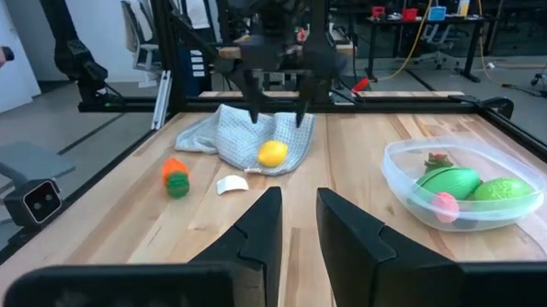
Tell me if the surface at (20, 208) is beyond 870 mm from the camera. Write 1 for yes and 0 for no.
0

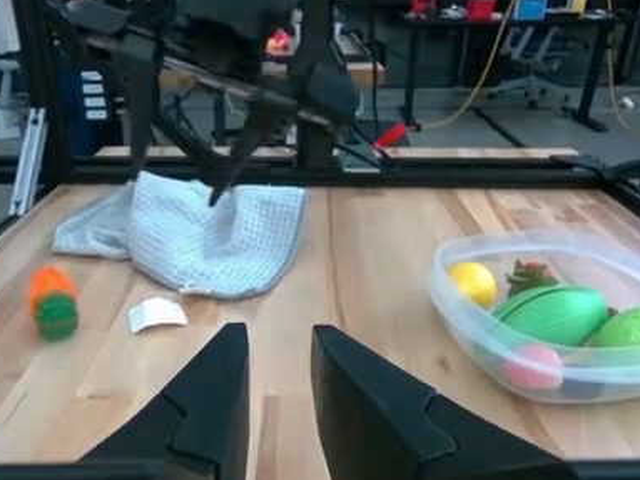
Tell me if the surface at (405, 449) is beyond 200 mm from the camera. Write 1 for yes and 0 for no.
0

